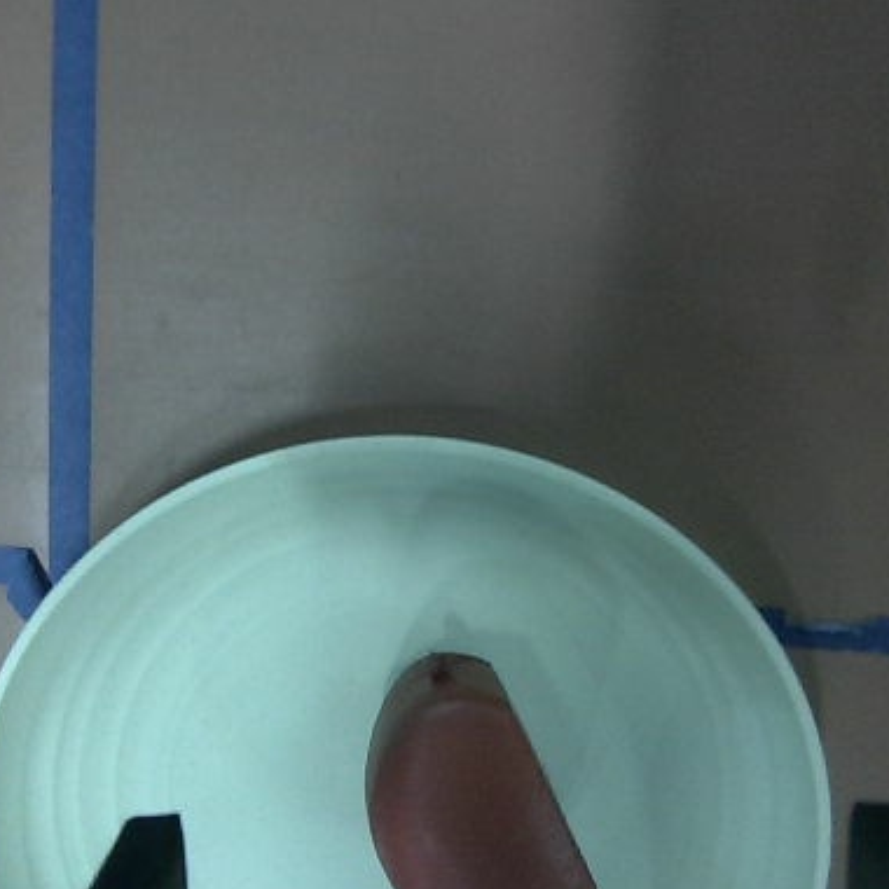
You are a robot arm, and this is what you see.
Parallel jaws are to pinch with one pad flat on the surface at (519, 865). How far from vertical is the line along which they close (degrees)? 10°
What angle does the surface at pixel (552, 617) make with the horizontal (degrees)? 3°
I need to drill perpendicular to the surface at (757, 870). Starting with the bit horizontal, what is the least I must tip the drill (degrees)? 52°
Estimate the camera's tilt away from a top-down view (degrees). 10°
